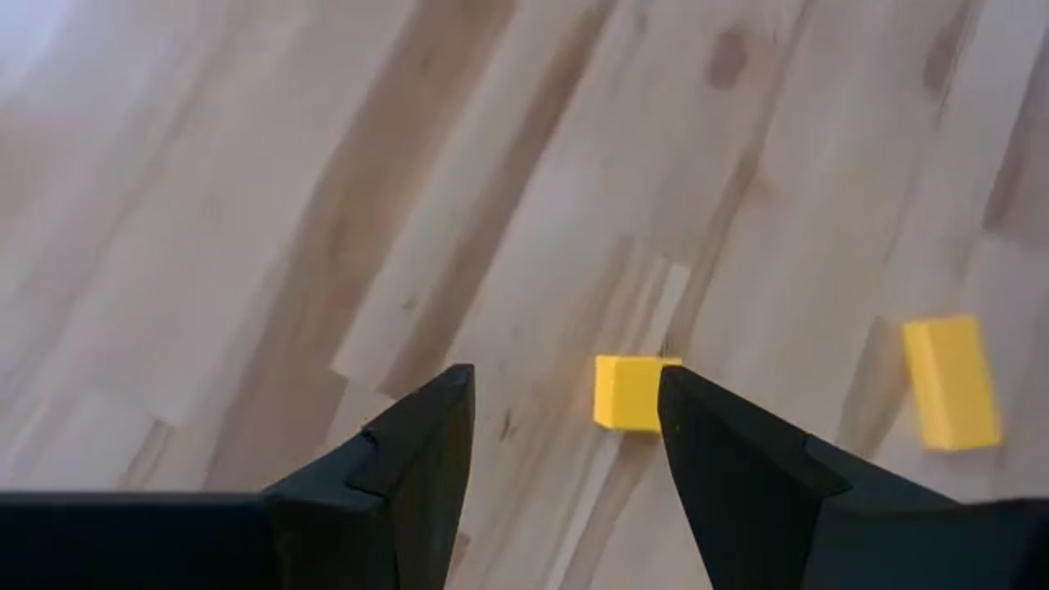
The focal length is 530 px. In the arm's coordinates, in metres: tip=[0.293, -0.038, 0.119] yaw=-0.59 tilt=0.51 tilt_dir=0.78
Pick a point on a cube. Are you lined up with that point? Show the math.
Cube: pixel (628, 394)
Where the gripper would land: (518, 387)
Offset right in the picture ≈ 0.045 m
Offset up in the picture ≈ -0.003 m
Picture right, in the arm's axes = (cos(yaw), sin(yaw)) = (cos(-0.59), sin(-0.59)) = (0.831, -0.556)
Picture up, in the arm's axes = (-sin(yaw), cos(yaw)) = (0.556, 0.831)
Move = offset right × picture right + offset up × picture up = 0.045 × (0.831, -0.556) + (-0.003) × (0.556, 0.831) = (0.036, -0.028) m
Goal = tip + move = (0.293, -0.038) + (0.036, -0.028) = (0.329, -0.066) m
Length of the move = √(0.036² + (-0.028)²) = 0.046 m
Lined up (within 0.02 m)? 0.046 ≥ 0.02, so no
